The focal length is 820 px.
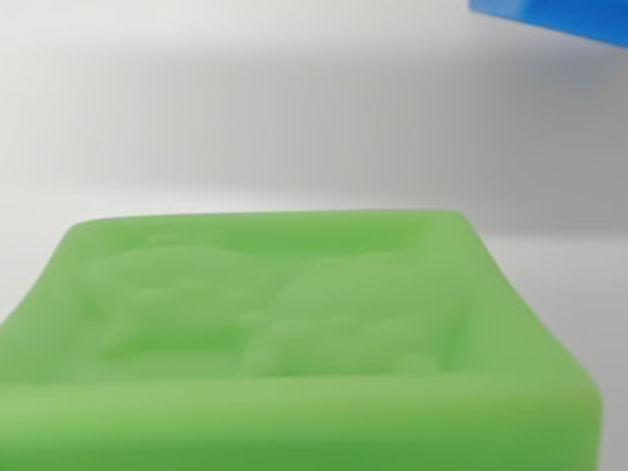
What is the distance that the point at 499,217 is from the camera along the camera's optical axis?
26.4cm

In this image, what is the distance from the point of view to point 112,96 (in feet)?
0.816

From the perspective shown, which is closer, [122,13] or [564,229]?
[122,13]

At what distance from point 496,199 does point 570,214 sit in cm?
2.4

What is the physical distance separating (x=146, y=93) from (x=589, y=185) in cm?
14.1

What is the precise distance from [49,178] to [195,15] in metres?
0.068

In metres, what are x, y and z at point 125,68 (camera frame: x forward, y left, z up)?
(0.247, 0.057, 0.050)

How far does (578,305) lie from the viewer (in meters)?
0.273

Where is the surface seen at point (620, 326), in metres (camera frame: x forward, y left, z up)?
(0.275, -0.101, -0.030)

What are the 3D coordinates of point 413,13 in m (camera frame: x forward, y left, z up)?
(0.245, -0.029, 0.066)

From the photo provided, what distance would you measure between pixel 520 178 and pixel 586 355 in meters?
0.066

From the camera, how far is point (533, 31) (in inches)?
9.75

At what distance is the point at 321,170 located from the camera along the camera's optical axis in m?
0.257

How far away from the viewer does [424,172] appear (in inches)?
10.18

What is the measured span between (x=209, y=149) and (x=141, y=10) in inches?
1.80

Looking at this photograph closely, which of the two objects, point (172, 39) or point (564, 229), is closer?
point (172, 39)

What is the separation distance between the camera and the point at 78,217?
259 mm

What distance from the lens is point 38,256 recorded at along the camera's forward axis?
261 mm

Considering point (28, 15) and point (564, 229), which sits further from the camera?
point (564, 229)

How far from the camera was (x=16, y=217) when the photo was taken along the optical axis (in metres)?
0.258
